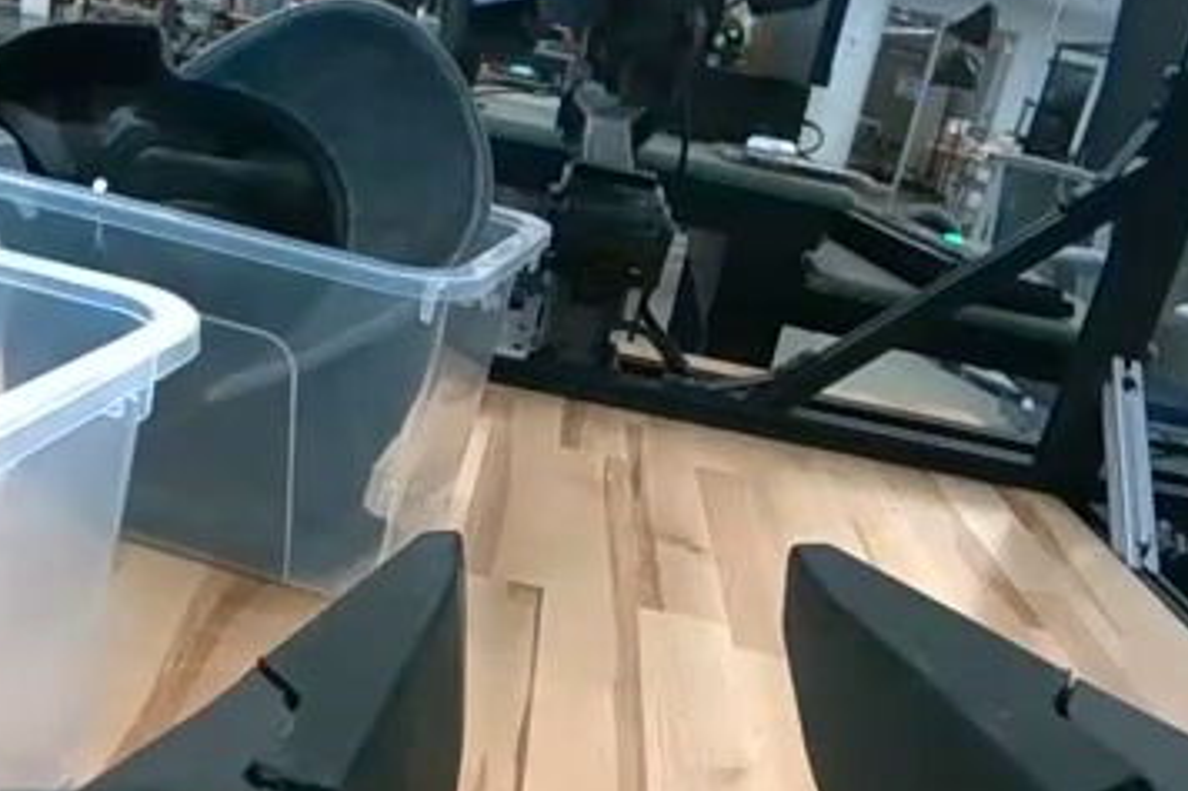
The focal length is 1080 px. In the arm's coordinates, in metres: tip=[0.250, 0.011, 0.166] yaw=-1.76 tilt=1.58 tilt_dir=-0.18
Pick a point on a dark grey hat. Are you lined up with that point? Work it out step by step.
Dark grey hat: at (268, 105)
Where the gripper would land, going straight down: below the picture
Error right in the picture ≈ -0.128 m
Error up in the picture ≈ 0.365 m
Picture right, in the arm's axes = (cos(yaw), sin(yaw)) = (cos(-1.76), sin(-1.76)) = (-0.188, -0.982)
Picture up, in the arm's axes = (-sin(yaw), cos(yaw)) = (0.982, -0.188)
Move = error right * picture right + error up * picture up = -0.128 * (-0.188, -0.982) + 0.365 * (0.982, -0.188) = (0.382, 0.057) m
New position = tip + move = (0.250, 0.011) + (0.382, 0.057) = (0.632, 0.068) m
Distance to move = sqrt(0.382^2 + 0.057^2) = 0.386 m
Lined up (within 0.02 m)? 0.386 >= 0.02, so no
